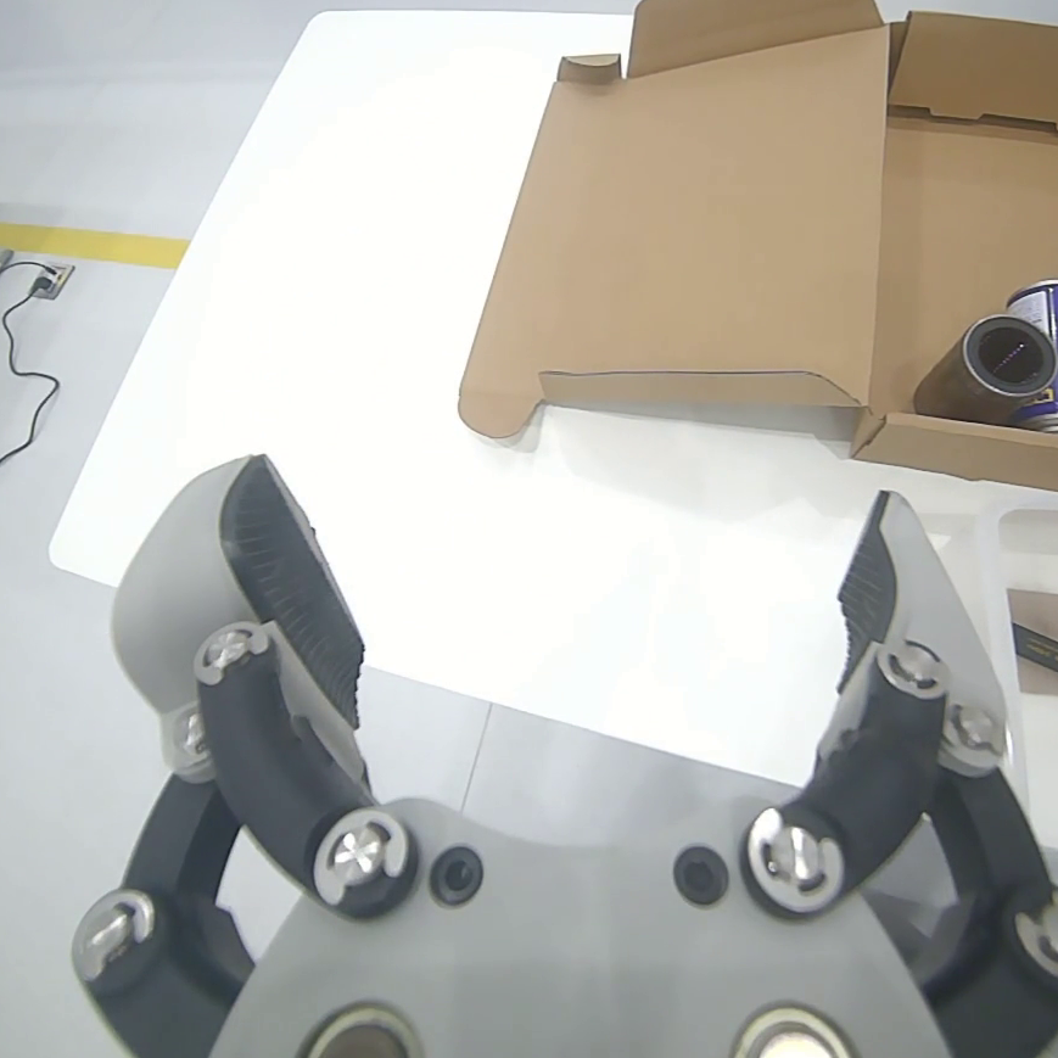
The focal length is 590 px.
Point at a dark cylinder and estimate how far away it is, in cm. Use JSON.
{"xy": [998, 364], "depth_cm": 32.6}
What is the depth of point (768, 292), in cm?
36.4
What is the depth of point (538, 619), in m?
0.372
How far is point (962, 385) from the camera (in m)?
0.320
